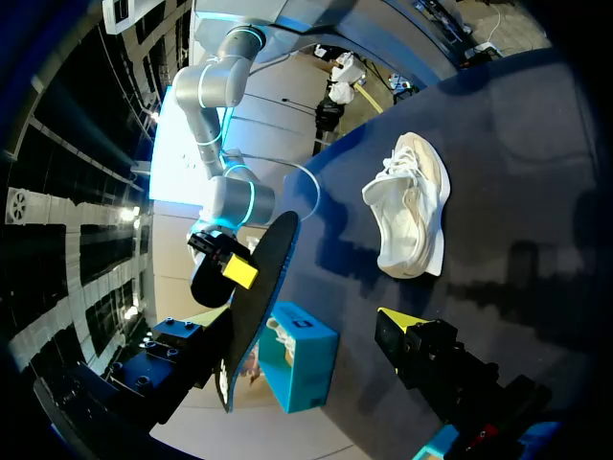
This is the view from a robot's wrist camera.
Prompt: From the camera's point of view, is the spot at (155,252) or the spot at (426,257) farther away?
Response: Farther: the spot at (155,252)

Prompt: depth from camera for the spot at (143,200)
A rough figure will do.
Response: I'd say 349 cm.

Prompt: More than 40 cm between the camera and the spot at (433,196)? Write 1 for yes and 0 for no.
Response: 0

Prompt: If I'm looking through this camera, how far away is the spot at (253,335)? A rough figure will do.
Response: Around 14 cm.

